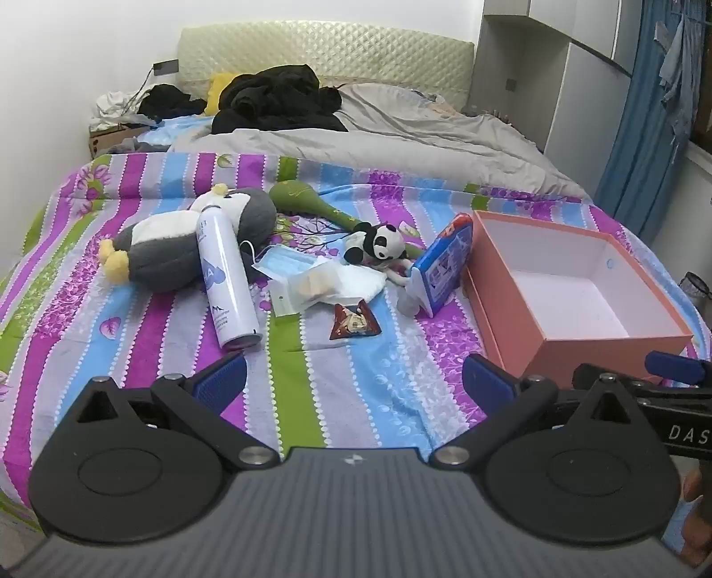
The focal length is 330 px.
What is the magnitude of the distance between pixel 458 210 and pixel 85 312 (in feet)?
2.65

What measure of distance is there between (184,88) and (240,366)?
2075mm

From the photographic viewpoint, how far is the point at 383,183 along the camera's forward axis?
77.9 centimetres

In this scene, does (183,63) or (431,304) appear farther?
(183,63)

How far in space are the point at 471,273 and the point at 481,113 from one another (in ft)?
6.45

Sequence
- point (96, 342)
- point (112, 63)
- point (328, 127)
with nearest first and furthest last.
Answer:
point (96, 342) < point (328, 127) < point (112, 63)

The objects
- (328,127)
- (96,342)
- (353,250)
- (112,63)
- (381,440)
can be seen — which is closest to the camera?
(381,440)

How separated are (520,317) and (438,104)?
1.22 m

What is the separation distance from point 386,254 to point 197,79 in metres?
1.80

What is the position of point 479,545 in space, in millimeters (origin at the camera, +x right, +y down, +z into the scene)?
(19, 41, 36)

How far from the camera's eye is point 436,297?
478 millimetres

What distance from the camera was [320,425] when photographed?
0.34 metres

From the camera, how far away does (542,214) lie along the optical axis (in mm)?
812

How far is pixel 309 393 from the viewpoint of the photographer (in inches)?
14.60

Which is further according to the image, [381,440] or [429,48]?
[429,48]

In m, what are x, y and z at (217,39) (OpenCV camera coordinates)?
(-0.787, -1.377, 1.418)

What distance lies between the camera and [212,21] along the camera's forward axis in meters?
1.38

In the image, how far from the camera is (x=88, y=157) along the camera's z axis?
1284 mm

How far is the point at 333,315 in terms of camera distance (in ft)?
1.55

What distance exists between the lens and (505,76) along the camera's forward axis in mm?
1827

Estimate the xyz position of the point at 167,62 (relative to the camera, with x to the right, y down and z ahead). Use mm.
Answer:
(-1139, -1320, 1466)

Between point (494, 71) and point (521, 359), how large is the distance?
2.23 meters
